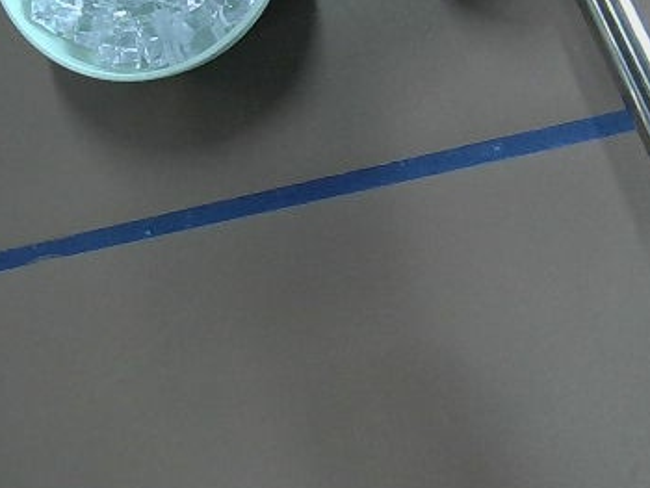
Work out how far the point at column 355, row 160 is from the camera's viewpoint. Report lengths in cm. Answer in a sentence. In this image, the depth of the point at column 355, row 160 is roughly 39.7 cm.
What is the distance between the camera and the point at column 420, row 477? Report lengths in cm. Answer in a sentence. Seen from the camera, the point at column 420, row 477 lies at a depth of 40.0 cm.
Depth to the point at column 227, row 151, please. Report lengths in cm. Answer in a sentence. The camera is separated from the point at column 227, row 151 by 40.6 cm.
Looking at this photo, what's the depth of the point at column 513, row 167? Report lengths in cm. Answer in a sentence. Measured from the camera, the point at column 513, row 167 is 38.7 cm away.
If you measured straight from the point at column 513, row 167 to the point at column 355, row 160 with a ruler, what would you get? Report lengths in cm. Answer in a sentence. The real-world distance between the point at column 513, row 167 and the point at column 355, row 160 is approximately 7.1 cm.
I want to know how far the point at column 283, row 190 is from the camera. Report lengths in cm. Answer in a sentence. The distance between the camera and the point at column 283, row 190 comes out to 40.3 cm.
How much distance separates the camera from the point at column 155, row 282? Report lengths in cm. Answer in a sentence. In this image, the depth of the point at column 155, row 282 is roughly 41.5 cm.
Can you tell how far the point at column 290, row 134 is from the camera? Report lengths in cm. Answer in a sentence. From the look of it, the point at column 290, row 134 is 40.1 cm from the camera.
